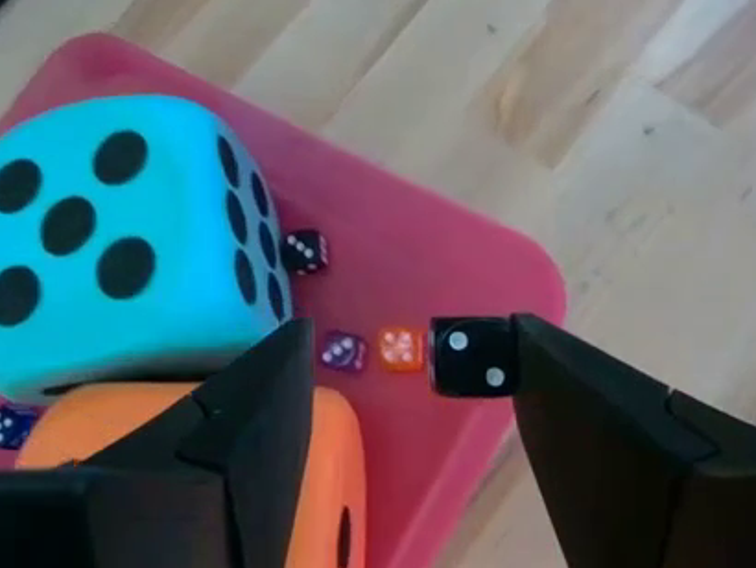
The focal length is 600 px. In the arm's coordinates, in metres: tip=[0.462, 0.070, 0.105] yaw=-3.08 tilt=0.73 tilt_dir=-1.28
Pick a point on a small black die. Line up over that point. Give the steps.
Small black die: at (472, 342)
Where the gripper would land: (422, 351)
Gap right in the picture ≈ 0.009 m
Gap up in the picture ≈ -0.001 m
Picture right, in the arm's axes = (cos(yaw), sin(yaw)) = (cos(-3.08), sin(-3.08)) = (-0.998, -0.062)
Picture up, in the arm's axes = (-sin(yaw), cos(yaw)) = (0.062, -0.998)
Move = gap right · picture right + gap up · picture up = 0.009 · (-0.998, -0.062) + (-0.001) · (0.062, -0.998) = (-0.009, 0.000) m
Target = tip + move = (0.462, 0.070) + (-0.009, 0.000) = (0.453, 0.070) m
Distance to move = √((-0.009)² + 0.000²) = 0.009 m
Lined up before moving (within 0.02 m)? 0.009 < 0.02, so yes
